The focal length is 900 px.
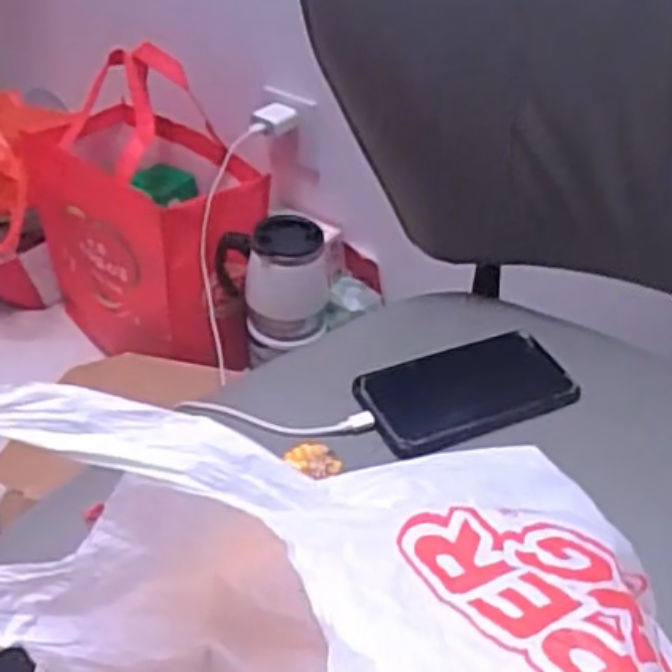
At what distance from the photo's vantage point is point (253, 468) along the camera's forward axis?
31.2 centimetres

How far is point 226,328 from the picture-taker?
1.168 m

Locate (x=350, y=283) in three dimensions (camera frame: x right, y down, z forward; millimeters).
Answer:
(19, -68, 1182)

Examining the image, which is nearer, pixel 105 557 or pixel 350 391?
pixel 105 557

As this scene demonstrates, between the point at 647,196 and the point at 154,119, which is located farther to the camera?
the point at 154,119

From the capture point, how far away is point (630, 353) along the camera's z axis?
2.154ft

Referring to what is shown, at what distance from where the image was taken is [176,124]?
1.178 metres

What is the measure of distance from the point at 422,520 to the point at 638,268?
380 millimetres

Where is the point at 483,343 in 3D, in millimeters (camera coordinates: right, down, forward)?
(100, 5, 610)

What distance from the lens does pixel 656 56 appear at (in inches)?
21.81

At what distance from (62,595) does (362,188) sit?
81.8 cm

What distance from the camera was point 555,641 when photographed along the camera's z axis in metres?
0.276

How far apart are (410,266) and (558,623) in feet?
2.953

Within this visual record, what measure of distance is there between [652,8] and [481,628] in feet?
1.358

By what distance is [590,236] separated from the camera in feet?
2.067

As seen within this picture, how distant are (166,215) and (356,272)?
0.260 meters

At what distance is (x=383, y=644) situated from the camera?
0.886 ft

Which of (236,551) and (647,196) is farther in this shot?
(647,196)

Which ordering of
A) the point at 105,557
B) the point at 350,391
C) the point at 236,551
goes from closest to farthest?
1. the point at 105,557
2. the point at 236,551
3. the point at 350,391

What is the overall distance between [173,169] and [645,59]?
2.717 ft

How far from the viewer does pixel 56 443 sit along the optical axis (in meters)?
0.293

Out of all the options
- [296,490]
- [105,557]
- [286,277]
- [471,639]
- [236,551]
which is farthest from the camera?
[286,277]

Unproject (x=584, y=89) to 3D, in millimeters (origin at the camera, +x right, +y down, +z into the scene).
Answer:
(161, -159, 581)
